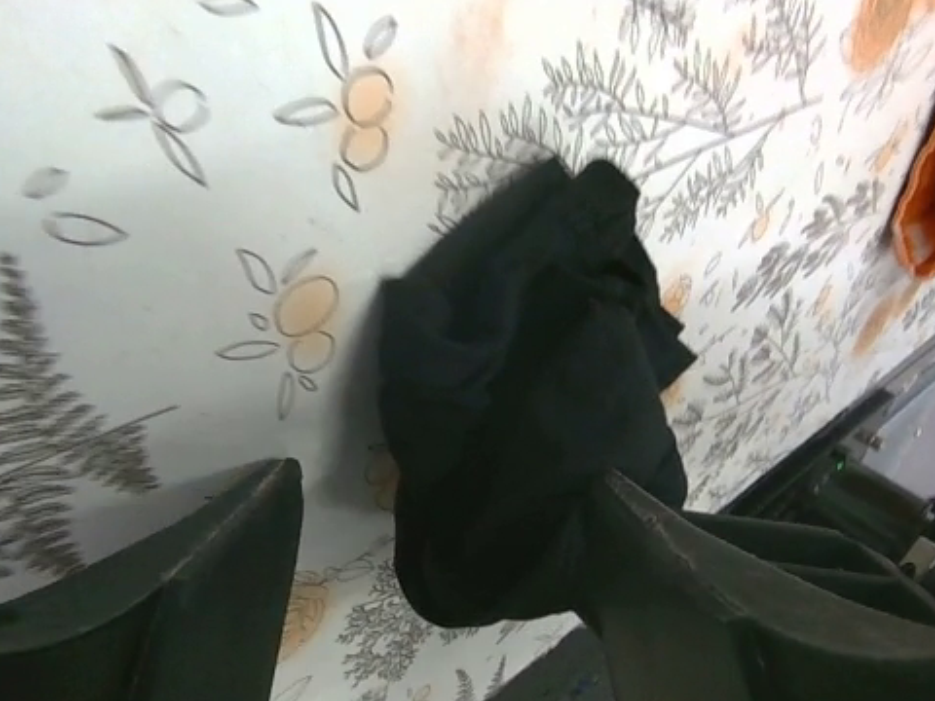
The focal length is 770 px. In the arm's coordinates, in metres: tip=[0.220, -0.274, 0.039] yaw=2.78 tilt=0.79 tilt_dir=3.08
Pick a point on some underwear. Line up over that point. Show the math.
Underwear: at (521, 365)
Going straight down, the gripper lands at: (439, 481)
Offset right in the image ≈ 0.018 m
Offset up in the image ≈ 0.021 m
Image right, in the arm's axes = (cos(yaw), sin(yaw)) = (cos(2.78), sin(2.78)) = (-0.935, 0.354)
Image up, in the arm's axes = (-sin(yaw), cos(yaw)) = (-0.354, -0.935)
Move = offset right · image right + offset up · image up = 0.018 · (-0.935, 0.354) + 0.021 · (-0.354, -0.935) = (-0.024, -0.013) m
Goal = tip + move = (0.220, -0.274) + (-0.024, -0.013) = (0.196, -0.287) m
Distance to move = √((-0.024)² + (-0.013)²) = 0.027 m
Lined up before the move (within 0.02 m)? 0.027 ≥ 0.02, so no
